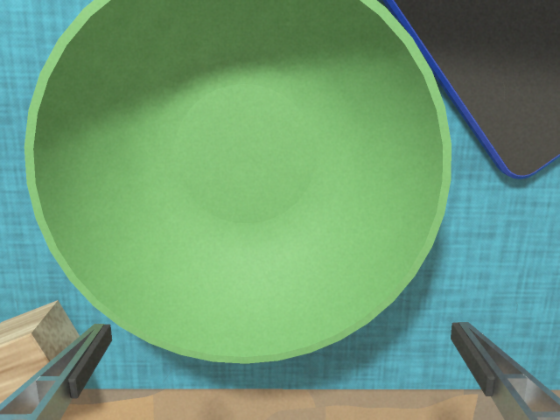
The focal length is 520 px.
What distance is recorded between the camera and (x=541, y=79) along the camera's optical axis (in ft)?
0.68

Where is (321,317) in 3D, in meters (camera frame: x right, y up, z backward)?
(0.017, -0.043, -0.207)

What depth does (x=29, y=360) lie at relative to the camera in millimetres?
217

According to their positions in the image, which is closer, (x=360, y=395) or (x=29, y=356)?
(x=29, y=356)

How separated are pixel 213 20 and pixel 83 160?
0.07 meters

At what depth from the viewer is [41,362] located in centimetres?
21.7

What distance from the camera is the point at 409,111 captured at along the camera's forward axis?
7.35 inches

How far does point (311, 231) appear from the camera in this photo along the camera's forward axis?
0.23m

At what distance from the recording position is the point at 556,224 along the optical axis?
0.770ft

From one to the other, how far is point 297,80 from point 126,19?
6.9 cm

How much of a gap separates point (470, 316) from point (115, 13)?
201 mm

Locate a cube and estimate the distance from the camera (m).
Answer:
(31,344), 0.214 m

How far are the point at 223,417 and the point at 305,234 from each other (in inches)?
4.38

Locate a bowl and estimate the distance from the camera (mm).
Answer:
[238, 169], 220 mm

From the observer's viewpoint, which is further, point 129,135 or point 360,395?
point 360,395

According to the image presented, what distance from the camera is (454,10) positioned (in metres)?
0.20

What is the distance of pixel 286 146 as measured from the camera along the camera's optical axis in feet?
0.71

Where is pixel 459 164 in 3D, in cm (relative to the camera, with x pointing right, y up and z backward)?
(7.8, 2.0, -22.5)

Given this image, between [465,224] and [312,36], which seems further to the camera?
[465,224]
